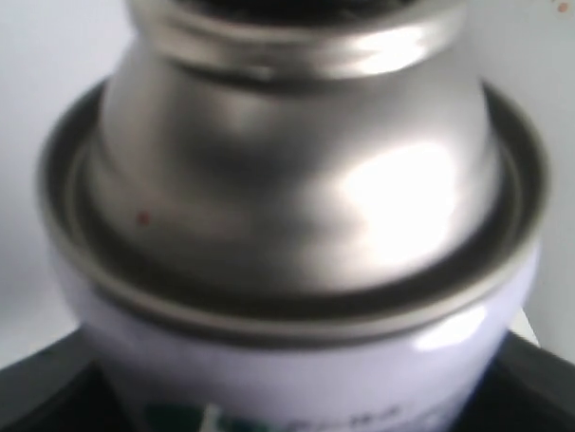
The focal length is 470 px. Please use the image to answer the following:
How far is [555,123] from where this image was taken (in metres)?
0.400

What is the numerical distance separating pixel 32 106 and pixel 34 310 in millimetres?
92

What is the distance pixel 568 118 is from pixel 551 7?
3.57 inches

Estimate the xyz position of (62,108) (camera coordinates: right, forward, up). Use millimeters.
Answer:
(-108, 223, 51)

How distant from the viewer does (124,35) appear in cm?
25.0

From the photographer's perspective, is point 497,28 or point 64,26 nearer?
point 64,26

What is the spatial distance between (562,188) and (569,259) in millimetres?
73

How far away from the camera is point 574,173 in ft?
1.342

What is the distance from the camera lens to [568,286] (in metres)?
0.461

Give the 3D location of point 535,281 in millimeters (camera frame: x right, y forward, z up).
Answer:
(250, 480, -66)

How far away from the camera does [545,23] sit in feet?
1.213

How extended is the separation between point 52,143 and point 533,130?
38.1 centimetres

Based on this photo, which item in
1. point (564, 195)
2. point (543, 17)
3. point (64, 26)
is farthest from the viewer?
point (564, 195)

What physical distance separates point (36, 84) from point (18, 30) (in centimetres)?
2.7

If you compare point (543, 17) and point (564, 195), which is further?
point (564, 195)

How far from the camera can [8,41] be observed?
8.42 inches

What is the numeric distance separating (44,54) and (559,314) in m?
0.501

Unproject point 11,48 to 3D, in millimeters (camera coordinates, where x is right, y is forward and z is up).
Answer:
(-127, 214, 77)

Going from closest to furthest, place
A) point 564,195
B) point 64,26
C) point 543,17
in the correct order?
1. point 64,26
2. point 543,17
3. point 564,195

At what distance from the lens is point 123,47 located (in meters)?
0.249

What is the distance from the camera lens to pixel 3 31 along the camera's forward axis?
0.700ft

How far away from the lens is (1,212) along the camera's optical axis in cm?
19.9
